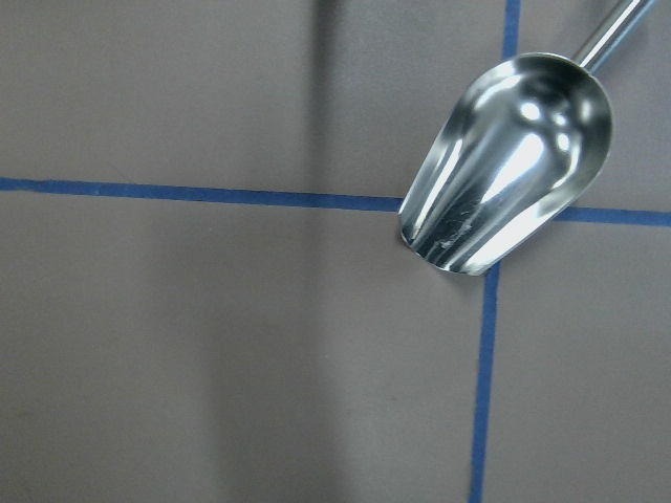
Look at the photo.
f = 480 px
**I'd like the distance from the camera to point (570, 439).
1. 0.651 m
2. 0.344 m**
2

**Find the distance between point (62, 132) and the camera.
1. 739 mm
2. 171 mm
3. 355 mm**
3

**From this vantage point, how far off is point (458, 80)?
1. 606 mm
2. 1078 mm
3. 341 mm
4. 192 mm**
3

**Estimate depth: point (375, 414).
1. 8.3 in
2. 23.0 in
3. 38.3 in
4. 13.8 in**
4

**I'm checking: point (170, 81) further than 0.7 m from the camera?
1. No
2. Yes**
1

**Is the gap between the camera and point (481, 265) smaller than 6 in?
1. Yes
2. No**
2

